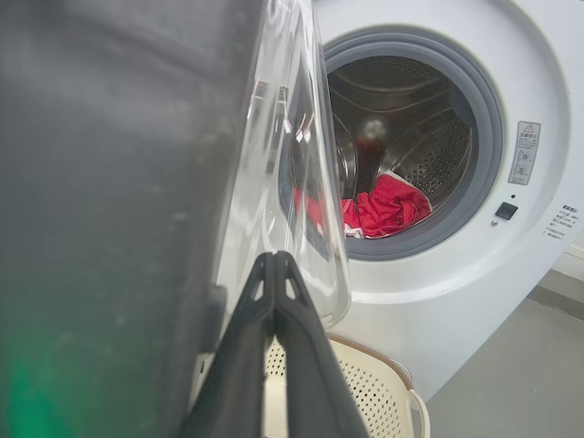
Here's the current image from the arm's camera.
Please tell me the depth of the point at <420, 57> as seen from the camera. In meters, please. 0.397 meters, roughly.
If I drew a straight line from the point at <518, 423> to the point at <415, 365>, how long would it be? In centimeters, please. The distance is about 40.3 centimeters.
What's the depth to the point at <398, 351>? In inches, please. It's roughly 21.5 inches from the lens.
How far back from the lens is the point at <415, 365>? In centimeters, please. About 54.5 centimeters.
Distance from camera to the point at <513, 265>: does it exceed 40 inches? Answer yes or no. No
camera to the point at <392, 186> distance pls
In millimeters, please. Roughly 544 millimeters.
